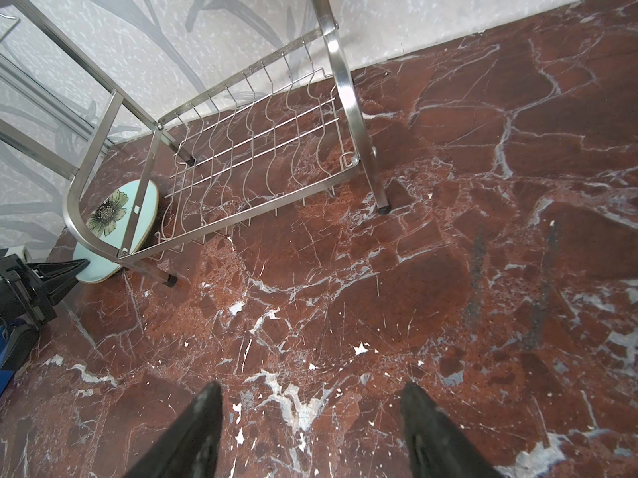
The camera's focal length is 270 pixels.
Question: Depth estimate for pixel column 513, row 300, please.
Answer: That's 22.8 cm.

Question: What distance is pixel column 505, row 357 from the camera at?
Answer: About 21.3 cm from the camera.

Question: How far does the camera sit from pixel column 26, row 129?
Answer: It's roughly 60.2 cm from the lens.

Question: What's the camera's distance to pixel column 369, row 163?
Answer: 24.2 cm.

